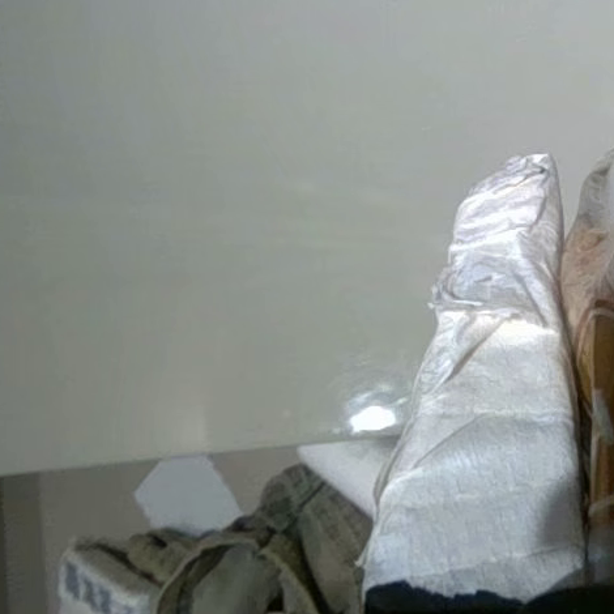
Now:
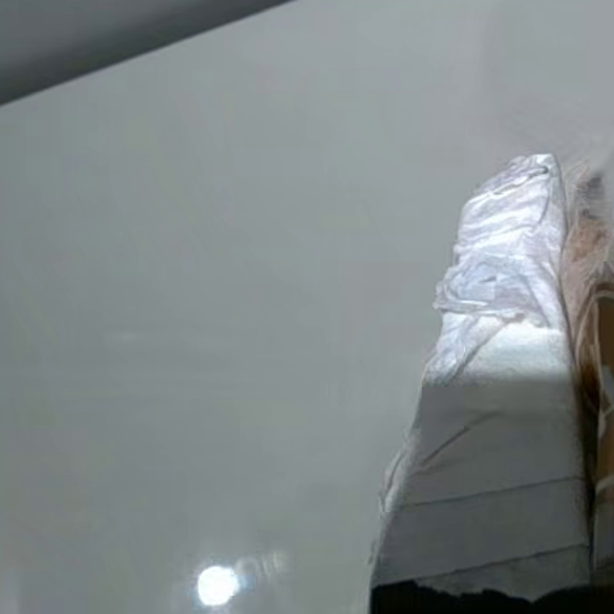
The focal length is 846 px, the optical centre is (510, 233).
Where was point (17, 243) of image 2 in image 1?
[173, 45]
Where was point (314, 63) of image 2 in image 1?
out of view
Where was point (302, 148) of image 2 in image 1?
out of view
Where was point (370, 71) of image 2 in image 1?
out of view
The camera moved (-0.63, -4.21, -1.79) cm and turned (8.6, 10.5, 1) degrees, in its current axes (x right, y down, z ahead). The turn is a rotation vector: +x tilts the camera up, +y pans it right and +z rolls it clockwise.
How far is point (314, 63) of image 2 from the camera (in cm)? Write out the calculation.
In image 1: out of view, so can't triangulate
Estimated depth ≈ 46.5 cm
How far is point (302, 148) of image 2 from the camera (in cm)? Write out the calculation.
In image 1: out of view, so can't triangulate
Estimated depth ≈ 45.4 cm
